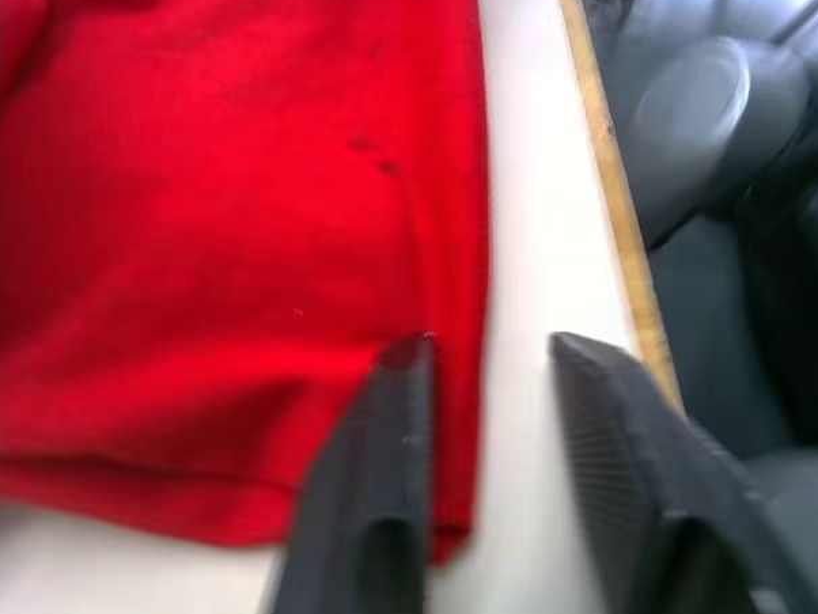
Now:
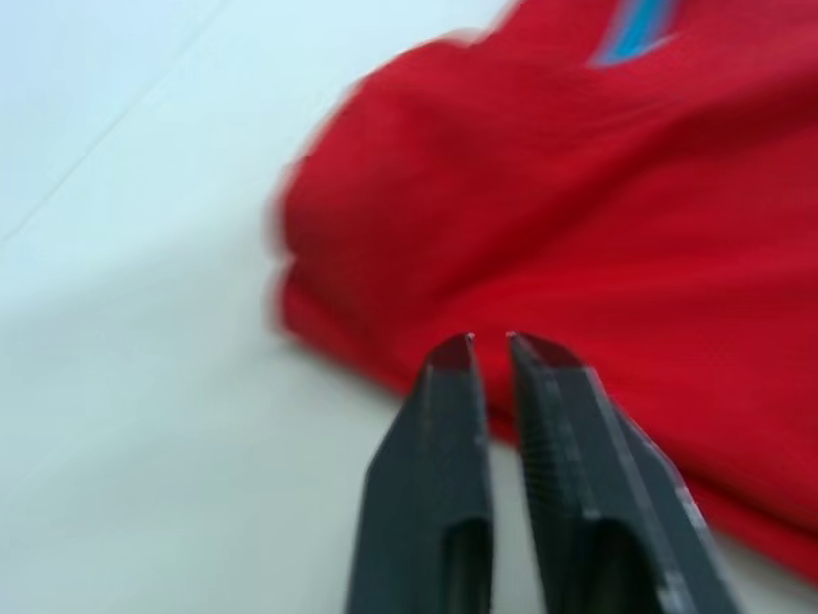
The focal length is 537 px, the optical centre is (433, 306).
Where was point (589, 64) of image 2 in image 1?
out of view
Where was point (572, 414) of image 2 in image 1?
on the gripper
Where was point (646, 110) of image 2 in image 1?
out of view
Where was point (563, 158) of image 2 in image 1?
out of view
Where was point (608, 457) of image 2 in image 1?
on the gripper
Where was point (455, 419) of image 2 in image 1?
on the gripper
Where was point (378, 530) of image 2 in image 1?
on the gripper
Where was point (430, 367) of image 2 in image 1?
on the gripper
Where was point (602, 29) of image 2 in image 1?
out of view
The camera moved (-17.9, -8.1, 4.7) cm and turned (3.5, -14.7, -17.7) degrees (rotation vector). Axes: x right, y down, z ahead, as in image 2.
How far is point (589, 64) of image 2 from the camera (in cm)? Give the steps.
Same point in image 1: out of view, so can't triangulate
Estimated depth ≈ 13.7 cm
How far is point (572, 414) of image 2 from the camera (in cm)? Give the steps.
Same point in image 1: it moves with the camera, so can't triangulate
Estimated depth ≈ 6.7 cm
